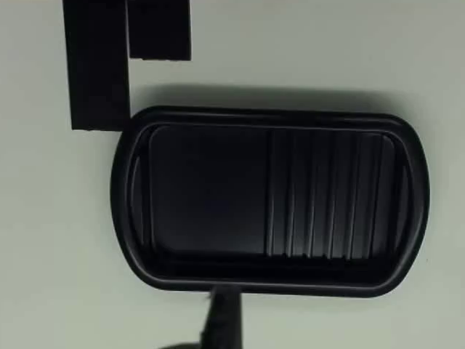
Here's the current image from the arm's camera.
Input: The black grill pan at 269,205 — how wide is it in reality? Answer in centimetres.
Output: approx. 15.3 cm
Input: What would a ruler say the black grill pan at 269,205 is, lengthwise? Answer in centimetres.
Output: approx. 26.4 cm
Input: From where this photo was taken, how far away is the black grill pan at 269,205? Answer in centimetres.
Output: approx. 46.1 cm
